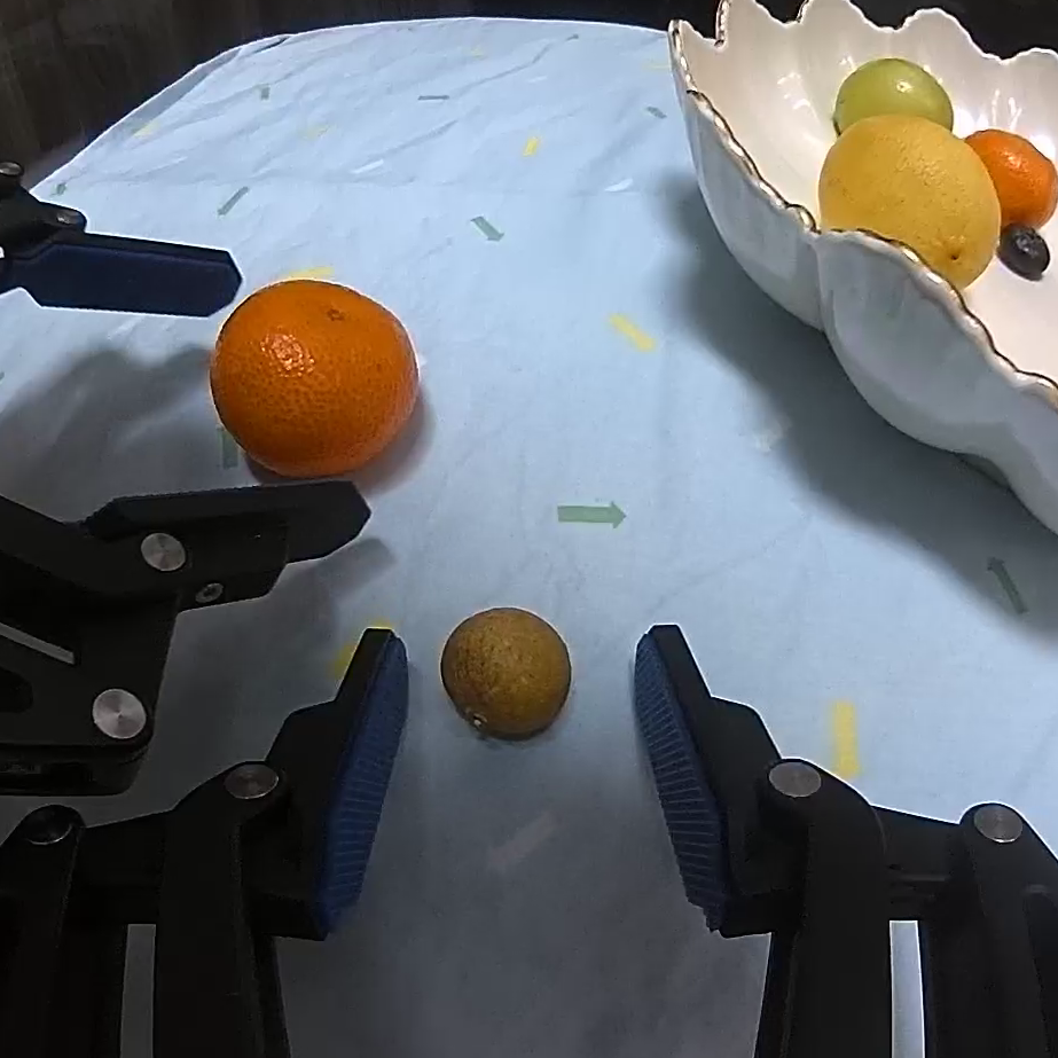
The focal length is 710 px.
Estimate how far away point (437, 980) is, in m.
0.09
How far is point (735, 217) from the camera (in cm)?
15.0
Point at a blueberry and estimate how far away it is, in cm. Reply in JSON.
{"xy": [1021, 248], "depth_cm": 19.8}
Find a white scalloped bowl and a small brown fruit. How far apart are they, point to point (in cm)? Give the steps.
White scalloped bowl: at (996, 371), depth ≈ 9.8 cm
Small brown fruit: at (506, 666), depth ≈ 11.3 cm
Gap in the image plane ≈ 9.5 cm
Depth gap = 11.3 − 9.8 = 1.5 cm
Straight-line distance = √(gap in the image plane² + depth gap²) = √(9.5² + 1.5²) = 9.6 cm
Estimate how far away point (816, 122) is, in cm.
23.7
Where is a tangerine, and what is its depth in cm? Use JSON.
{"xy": [314, 377], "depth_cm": 13.7}
